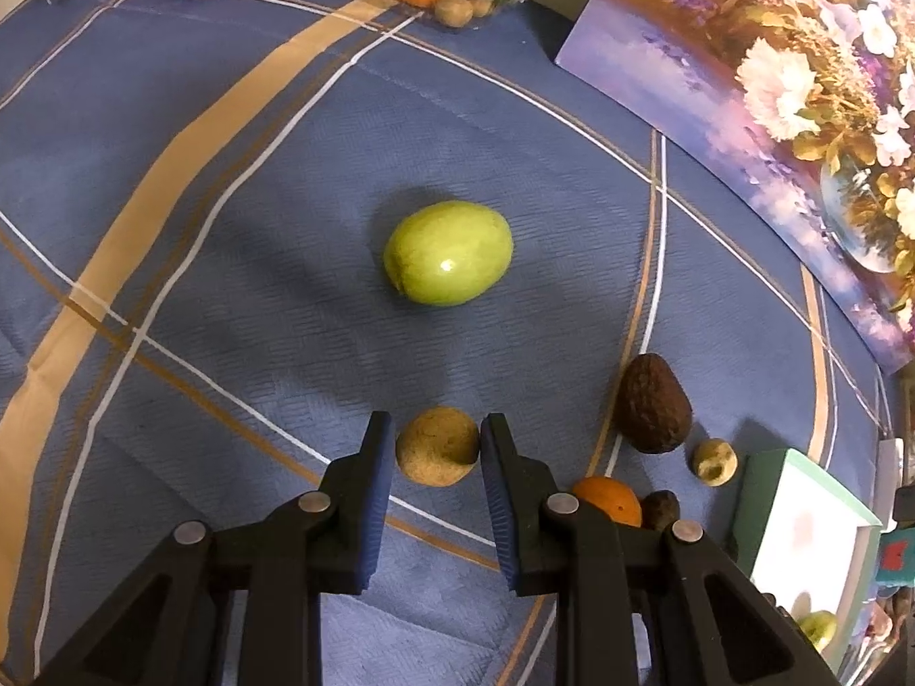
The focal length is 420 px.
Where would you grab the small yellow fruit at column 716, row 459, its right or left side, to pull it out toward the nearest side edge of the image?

right

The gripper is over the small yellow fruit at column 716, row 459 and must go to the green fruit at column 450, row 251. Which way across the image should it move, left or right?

left

